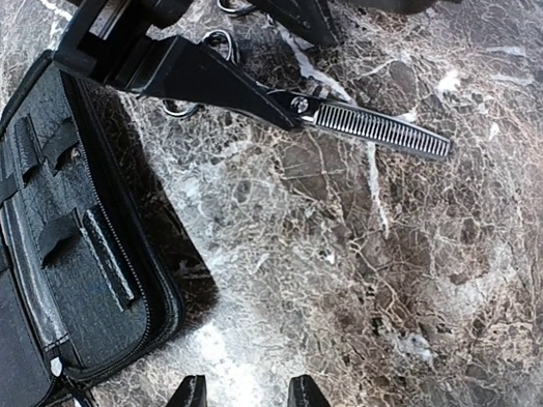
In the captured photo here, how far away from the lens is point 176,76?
0.10 metres

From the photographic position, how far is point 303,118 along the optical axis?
162 millimetres

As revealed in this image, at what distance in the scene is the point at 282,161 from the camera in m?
0.17

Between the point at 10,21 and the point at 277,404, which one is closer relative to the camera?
the point at 277,404

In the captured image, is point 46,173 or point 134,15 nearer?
point 134,15

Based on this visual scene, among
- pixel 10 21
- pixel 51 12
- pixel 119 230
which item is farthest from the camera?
pixel 10 21

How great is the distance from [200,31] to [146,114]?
0.196 ft

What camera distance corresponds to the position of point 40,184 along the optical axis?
0.20 meters

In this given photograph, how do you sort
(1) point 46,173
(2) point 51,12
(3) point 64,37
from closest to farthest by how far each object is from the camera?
(3) point 64,37, (1) point 46,173, (2) point 51,12

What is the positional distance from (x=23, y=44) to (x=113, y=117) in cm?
18.0

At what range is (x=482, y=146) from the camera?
14.0 centimetres

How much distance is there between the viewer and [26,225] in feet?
0.66

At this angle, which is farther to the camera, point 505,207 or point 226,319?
point 226,319

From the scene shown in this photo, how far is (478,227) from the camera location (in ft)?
0.45

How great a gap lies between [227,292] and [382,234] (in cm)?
7.6

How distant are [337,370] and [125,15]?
15.7 cm

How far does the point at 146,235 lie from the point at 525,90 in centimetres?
19.7

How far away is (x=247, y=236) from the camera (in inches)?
6.46

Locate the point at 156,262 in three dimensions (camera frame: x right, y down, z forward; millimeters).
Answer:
(-52, 27, 153)

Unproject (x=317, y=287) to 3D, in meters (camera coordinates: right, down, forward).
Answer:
(0.020, 0.036, 0.151)

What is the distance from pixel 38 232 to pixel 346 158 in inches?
7.60

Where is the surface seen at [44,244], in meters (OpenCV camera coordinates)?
(-0.136, 0.025, 0.182)

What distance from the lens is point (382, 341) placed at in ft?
0.46
